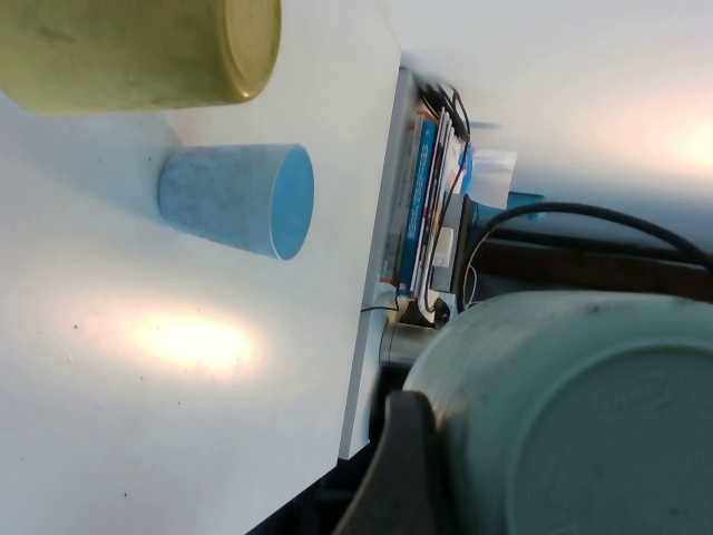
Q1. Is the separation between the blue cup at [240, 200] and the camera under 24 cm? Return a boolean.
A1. False

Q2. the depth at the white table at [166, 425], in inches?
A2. The estimated depth of the white table at [166, 425] from the camera is 20.1 in.

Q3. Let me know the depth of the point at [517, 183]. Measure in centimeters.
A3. The point at [517, 183] has a depth from the camera of 175.8 cm.

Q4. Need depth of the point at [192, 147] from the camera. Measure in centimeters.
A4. The camera is separated from the point at [192, 147] by 46.7 cm.

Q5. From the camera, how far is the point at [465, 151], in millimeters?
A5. The range from the camera to the point at [465, 151] is 1263 mm.

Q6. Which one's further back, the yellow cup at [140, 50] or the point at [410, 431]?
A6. Of the yellow cup at [140, 50] and the point at [410, 431], the one farther from the camera is the yellow cup at [140, 50].

